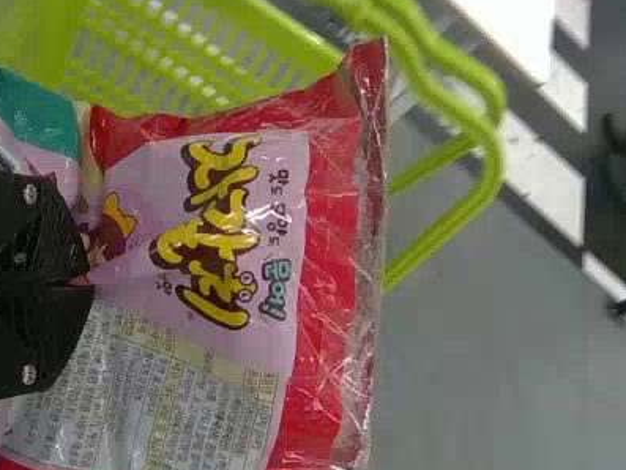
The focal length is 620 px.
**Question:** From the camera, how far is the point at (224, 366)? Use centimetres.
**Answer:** Around 16.6 centimetres.

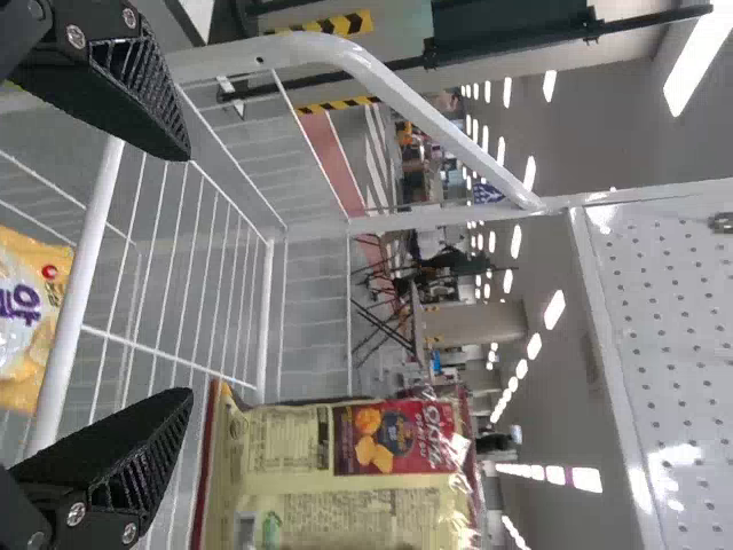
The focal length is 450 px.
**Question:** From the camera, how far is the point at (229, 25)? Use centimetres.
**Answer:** Around 261.4 centimetres.

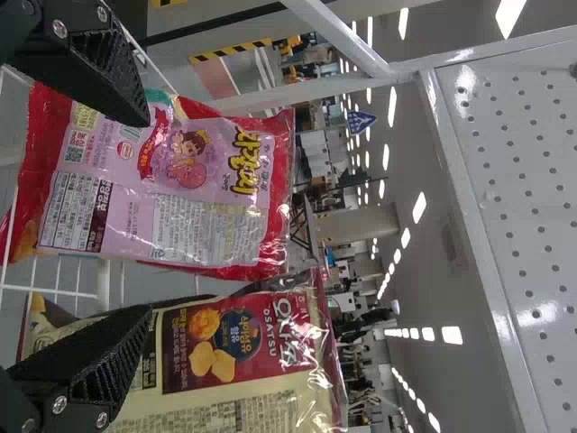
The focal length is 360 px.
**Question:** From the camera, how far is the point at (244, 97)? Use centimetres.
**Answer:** Around 37.8 centimetres.

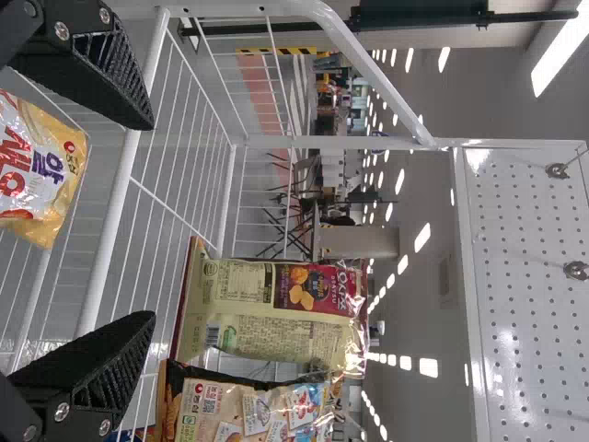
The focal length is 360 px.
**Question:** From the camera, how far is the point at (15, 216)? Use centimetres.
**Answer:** Around 43.1 centimetres.

